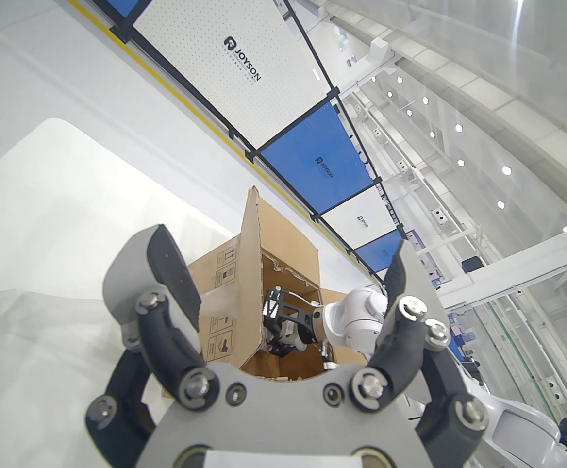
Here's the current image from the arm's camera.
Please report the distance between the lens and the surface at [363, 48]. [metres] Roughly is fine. 6.37 m.
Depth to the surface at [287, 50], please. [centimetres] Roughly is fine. About 189 cm from the camera.
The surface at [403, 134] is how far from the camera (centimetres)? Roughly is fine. Close to 690 cm.
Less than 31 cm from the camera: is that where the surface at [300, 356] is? No
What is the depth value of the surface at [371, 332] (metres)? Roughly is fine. Its depth is about 0.38 m.
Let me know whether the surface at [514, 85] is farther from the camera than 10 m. No
